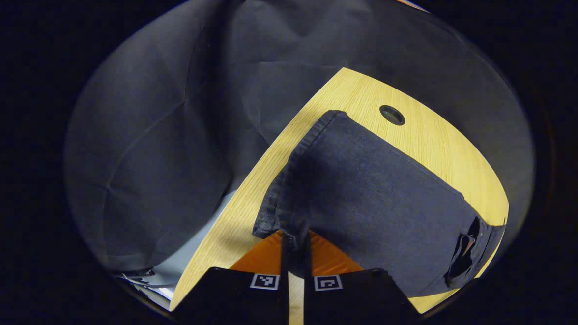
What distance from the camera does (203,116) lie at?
0.423 metres

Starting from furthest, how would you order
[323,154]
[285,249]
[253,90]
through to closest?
1. [253,90]
2. [323,154]
3. [285,249]

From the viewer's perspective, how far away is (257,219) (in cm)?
13.9

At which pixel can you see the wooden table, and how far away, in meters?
[425, 140], 0.212 meters

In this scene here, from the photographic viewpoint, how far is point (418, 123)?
0.237m

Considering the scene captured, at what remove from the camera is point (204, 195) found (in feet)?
2.114

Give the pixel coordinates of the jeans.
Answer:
[376,194]

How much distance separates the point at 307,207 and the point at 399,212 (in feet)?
0.365

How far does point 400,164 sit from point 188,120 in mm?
508

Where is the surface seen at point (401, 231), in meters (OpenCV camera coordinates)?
(0.127, 0.088, 0.129)

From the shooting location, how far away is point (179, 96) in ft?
0.989

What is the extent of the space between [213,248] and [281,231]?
0.075 m

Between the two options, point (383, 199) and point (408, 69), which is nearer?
point (383, 199)

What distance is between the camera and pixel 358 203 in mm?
149

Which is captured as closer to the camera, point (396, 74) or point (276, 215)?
point (276, 215)

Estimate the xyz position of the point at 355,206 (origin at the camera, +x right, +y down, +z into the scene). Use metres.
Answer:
(0.068, 0.052, 0.147)

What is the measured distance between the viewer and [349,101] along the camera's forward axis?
24.3cm

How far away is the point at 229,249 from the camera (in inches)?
4.84

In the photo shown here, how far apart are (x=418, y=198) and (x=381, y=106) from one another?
20.4 cm
